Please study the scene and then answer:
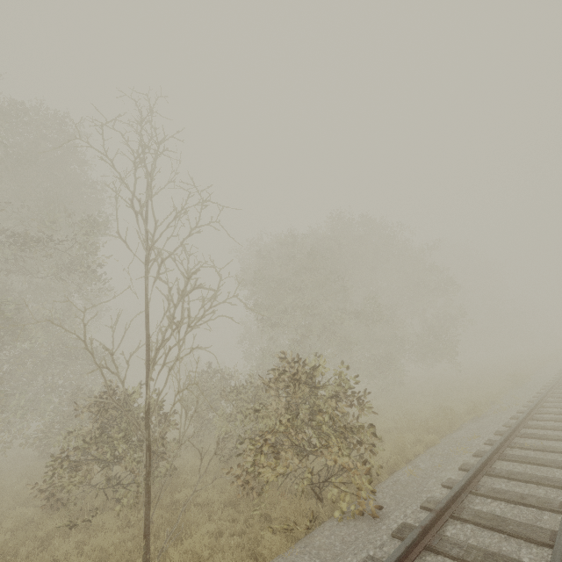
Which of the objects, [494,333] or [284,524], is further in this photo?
[494,333]

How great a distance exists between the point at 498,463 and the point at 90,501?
35.0ft

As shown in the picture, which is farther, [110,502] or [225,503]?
[110,502]

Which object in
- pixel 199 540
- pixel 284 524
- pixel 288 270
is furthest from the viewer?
pixel 288 270

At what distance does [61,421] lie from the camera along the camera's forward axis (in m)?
13.0

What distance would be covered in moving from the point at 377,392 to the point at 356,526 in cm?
1505

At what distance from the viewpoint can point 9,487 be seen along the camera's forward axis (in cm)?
1027

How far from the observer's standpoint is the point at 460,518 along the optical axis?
4.72m

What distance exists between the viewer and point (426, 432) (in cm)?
1002

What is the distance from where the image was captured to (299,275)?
656 inches

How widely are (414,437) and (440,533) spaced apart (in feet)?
19.8

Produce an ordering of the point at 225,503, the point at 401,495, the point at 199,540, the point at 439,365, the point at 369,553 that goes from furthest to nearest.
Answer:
the point at 439,365 > the point at 225,503 > the point at 401,495 > the point at 199,540 > the point at 369,553

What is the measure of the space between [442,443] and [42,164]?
21.3 meters

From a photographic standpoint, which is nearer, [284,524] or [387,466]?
[284,524]

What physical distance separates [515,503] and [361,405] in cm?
308

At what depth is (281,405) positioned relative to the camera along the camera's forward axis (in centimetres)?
708

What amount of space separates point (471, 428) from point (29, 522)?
13865 millimetres

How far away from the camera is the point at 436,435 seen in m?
10.0

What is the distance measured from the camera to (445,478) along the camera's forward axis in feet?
20.5

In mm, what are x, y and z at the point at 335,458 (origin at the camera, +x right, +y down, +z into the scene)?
(1125, 3703, 5852)

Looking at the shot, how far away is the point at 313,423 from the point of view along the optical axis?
667 centimetres
